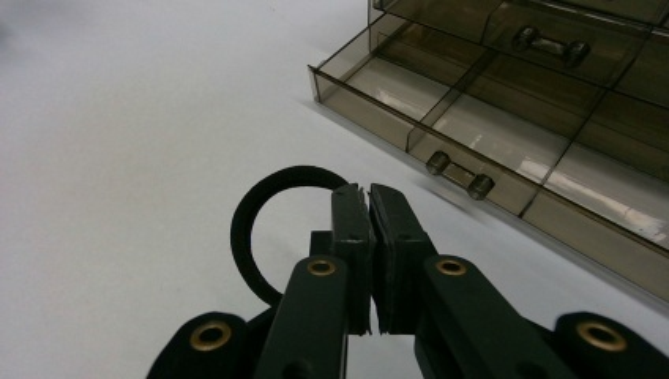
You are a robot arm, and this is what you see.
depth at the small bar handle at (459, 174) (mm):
180
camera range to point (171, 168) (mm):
220
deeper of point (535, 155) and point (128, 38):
point (128, 38)
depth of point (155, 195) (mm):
209
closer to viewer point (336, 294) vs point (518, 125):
point (336, 294)
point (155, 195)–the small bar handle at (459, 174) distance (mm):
178
